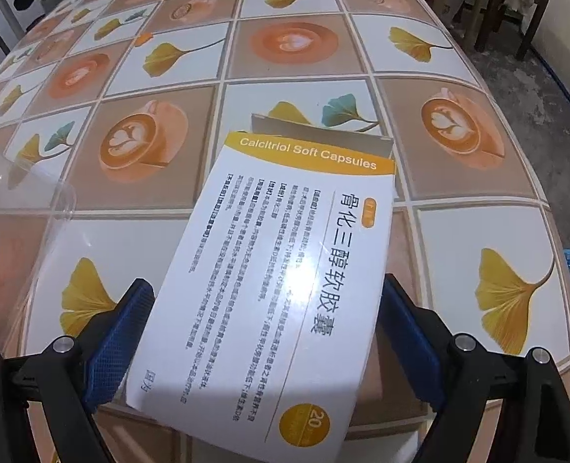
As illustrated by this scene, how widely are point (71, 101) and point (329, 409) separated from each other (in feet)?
0.869

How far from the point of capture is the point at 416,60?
0.181m

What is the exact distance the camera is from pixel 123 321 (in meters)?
0.085

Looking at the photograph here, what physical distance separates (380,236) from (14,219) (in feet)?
0.699

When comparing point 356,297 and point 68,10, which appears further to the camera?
point 68,10

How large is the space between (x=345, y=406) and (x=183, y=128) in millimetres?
160

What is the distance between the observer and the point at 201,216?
0.106 meters

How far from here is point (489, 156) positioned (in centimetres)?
14.5

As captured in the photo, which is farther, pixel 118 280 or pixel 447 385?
pixel 118 280

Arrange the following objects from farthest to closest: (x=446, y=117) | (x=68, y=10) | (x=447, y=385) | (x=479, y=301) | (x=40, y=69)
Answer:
(x=68, y=10) → (x=40, y=69) → (x=446, y=117) → (x=479, y=301) → (x=447, y=385)

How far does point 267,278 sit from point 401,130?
11.4cm

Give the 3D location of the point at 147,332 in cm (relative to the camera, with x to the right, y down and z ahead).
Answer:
(-4.4, 3.4, 9.0)

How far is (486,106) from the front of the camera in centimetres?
16.6

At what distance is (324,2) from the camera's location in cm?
22.6

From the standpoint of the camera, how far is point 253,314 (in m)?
0.092

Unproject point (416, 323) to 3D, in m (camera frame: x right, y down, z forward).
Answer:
(0.041, 0.029, 0.085)

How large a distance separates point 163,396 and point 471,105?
224 mm

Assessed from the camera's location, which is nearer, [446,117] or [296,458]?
[296,458]

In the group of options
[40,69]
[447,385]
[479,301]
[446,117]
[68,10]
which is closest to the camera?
[447,385]

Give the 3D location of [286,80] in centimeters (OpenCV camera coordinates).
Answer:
(0.2, -9.5, 17.7)

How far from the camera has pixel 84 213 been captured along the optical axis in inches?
5.59

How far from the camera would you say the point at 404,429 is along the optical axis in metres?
0.096

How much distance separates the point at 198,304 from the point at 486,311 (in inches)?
4.69
